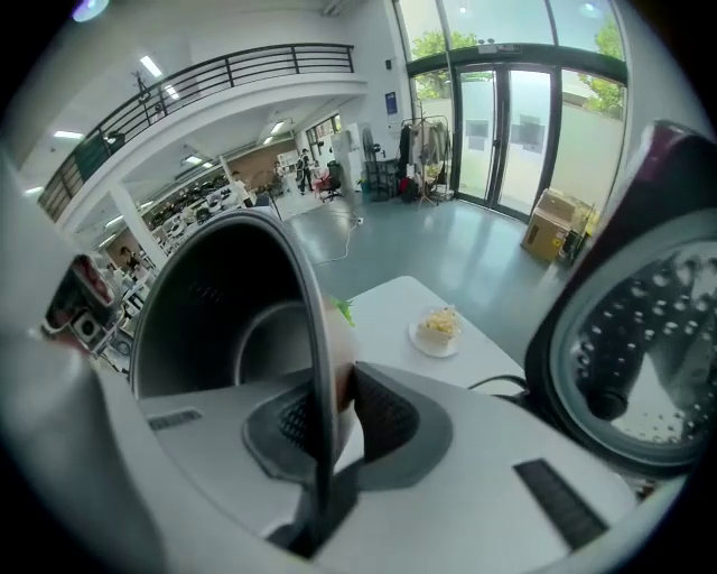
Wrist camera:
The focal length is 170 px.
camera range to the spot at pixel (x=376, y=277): 1.718 meters
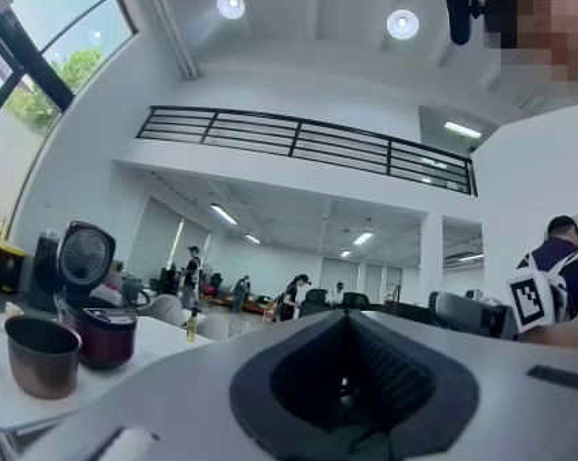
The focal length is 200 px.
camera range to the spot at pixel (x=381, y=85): 3.317 meters
